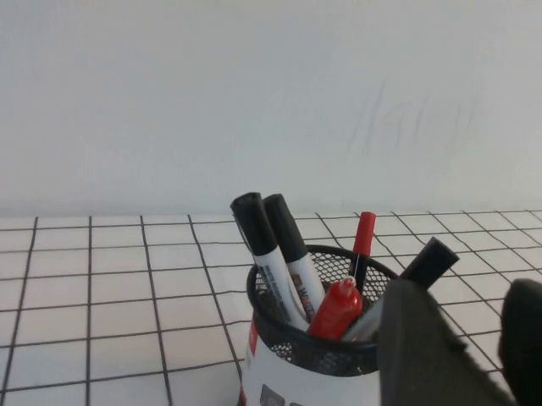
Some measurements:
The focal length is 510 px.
**Question:** i need the depth for point (113, 215)
**Answer:** 53.9cm

**Question:** Which lies at the greater depth: point (129, 336) or point (476, 258)?
**Answer:** point (476, 258)

**Question:** Kindly provide the distance between point (273, 328) and point (227, 24).
**Answer:** 31.5cm

**Question:** Is point (347, 374) farther from the camera than point (246, 254), or is it the other way around?
**Answer:** point (246, 254)

**Question:** what is distance of point (273, 328) to the camera
**Answer:** 26.1cm

**Question:** Is point (227, 24) less than 30cm away from where the picture was taken? Yes or no?
**Answer:** no

**Question:** Estimate the real-world distance between point (246, 254) and point (347, 374).
**Answer:** 25.6cm

